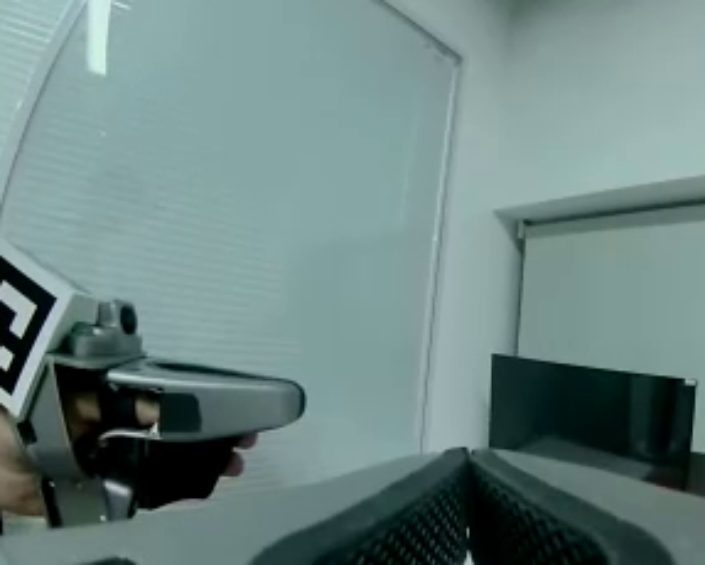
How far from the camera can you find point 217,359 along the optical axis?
98.1cm

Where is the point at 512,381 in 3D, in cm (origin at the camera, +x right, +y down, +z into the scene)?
(52.2, 34.6, 114.8)

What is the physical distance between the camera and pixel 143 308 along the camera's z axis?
89.8 cm

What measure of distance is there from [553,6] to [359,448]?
2.135 metres

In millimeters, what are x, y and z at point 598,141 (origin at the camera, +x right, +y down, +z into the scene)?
(877, -529, 1098)

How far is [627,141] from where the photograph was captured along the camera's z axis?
0.987m

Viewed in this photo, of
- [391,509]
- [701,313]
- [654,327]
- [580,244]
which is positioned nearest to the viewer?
[391,509]

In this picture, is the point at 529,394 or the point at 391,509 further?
the point at 529,394

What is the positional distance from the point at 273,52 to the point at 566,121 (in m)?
1.115

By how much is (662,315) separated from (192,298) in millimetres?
1417

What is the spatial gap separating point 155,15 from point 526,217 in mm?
1491

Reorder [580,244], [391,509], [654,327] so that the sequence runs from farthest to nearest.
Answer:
[580,244], [654,327], [391,509]

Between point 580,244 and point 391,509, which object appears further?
point 580,244

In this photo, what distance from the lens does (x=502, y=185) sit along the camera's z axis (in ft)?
4.617

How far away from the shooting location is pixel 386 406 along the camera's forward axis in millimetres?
1226

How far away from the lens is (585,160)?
1136mm

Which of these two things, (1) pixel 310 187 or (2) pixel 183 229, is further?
(1) pixel 310 187

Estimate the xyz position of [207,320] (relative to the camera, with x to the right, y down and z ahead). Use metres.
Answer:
(-0.371, 0.097, 0.968)

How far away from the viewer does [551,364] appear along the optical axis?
0.993m

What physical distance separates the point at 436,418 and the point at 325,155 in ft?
3.192

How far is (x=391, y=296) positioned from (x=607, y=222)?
34.47 inches

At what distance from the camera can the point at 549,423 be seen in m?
0.985

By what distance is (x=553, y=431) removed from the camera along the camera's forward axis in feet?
3.160
